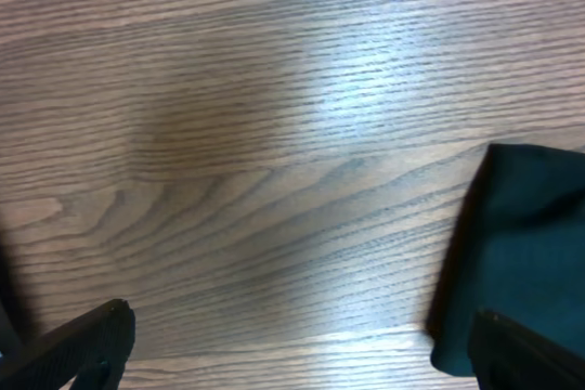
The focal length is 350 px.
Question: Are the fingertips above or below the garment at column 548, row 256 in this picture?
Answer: The fingertips appear below the garment at column 548, row 256 in the picture.

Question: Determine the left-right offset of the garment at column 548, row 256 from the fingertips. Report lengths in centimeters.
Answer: Approximately 15.8 cm right.

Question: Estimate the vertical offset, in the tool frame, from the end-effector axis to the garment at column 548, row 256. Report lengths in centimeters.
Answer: It's 6.2 cm down.

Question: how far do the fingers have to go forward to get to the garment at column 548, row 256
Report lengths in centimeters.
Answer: 11.5 cm or so.

